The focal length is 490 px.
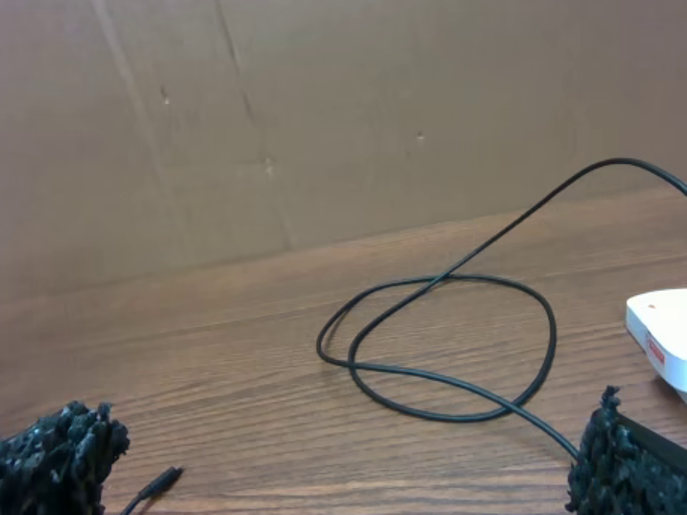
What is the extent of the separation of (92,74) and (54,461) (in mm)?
631

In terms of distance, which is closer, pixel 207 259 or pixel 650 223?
pixel 650 223

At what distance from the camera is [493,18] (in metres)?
0.522

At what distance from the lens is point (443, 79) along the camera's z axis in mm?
553

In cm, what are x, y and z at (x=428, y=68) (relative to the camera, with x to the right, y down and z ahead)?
(9.7, -21.5, 55.0)

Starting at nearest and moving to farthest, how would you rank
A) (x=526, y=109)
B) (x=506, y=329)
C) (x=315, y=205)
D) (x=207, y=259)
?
(x=506, y=329) → (x=526, y=109) → (x=315, y=205) → (x=207, y=259)

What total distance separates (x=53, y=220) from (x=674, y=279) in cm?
74.1

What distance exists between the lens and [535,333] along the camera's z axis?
0.392m

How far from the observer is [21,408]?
474 mm

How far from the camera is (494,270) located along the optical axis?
49.2cm

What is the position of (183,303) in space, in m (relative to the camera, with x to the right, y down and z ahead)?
(-0.195, 0.056, 0.596)

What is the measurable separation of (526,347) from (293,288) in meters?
0.274

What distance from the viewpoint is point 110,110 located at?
0.609m

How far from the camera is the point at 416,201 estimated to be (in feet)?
2.027

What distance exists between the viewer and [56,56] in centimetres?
58.8

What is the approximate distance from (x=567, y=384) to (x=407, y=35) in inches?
15.75

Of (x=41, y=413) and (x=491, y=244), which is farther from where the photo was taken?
(x=491, y=244)

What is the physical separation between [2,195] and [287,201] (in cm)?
40.0

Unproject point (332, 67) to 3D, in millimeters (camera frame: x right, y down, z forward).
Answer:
(-13, -220, 561)

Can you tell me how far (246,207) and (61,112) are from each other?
0.852ft

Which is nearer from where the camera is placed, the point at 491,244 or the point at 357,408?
the point at 357,408

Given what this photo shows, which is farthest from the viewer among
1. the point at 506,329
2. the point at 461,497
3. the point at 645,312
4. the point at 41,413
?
the point at 41,413

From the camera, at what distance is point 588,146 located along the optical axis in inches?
22.39
